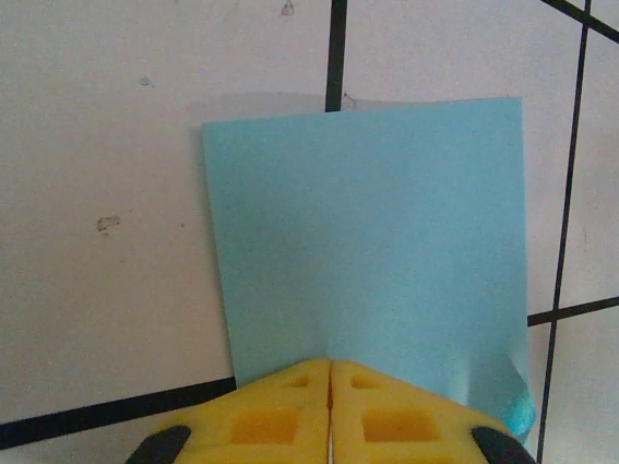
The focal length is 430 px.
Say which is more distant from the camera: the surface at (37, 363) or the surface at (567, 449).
surface at (567, 449)

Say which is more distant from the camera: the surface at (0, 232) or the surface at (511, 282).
surface at (511, 282)

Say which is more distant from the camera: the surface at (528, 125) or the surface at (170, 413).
surface at (528, 125)

